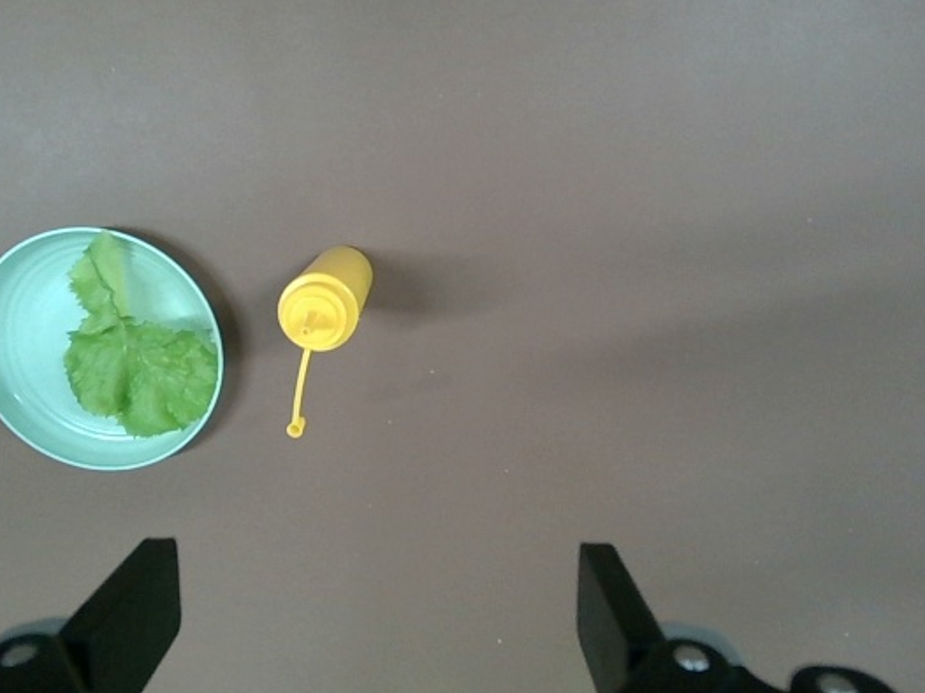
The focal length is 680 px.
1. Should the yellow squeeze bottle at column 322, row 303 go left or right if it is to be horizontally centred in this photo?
right
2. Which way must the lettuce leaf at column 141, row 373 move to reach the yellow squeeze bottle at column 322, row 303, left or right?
right
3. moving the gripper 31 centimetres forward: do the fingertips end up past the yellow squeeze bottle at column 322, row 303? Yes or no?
yes
